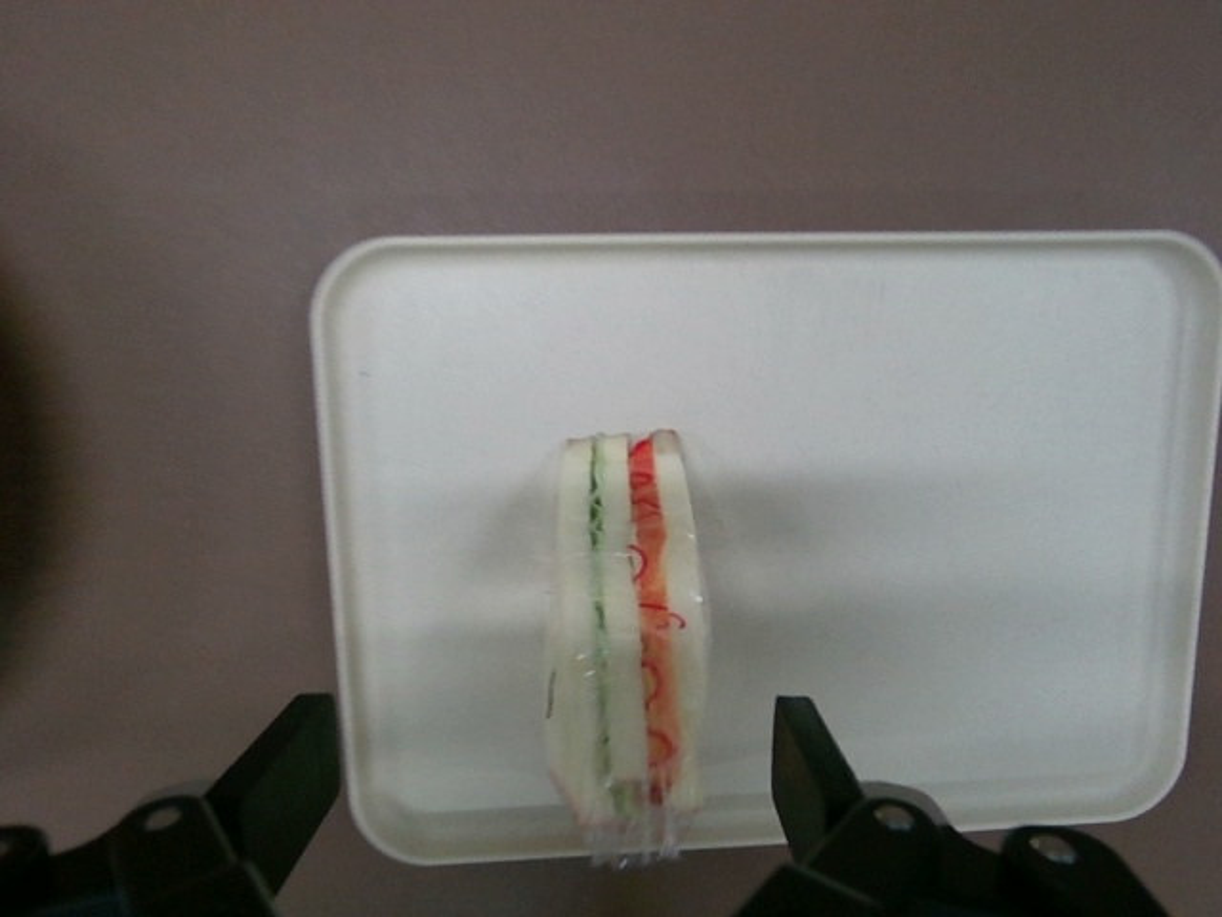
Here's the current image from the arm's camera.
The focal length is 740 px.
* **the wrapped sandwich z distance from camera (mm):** 243
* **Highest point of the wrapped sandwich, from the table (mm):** 100
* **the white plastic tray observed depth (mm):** 324
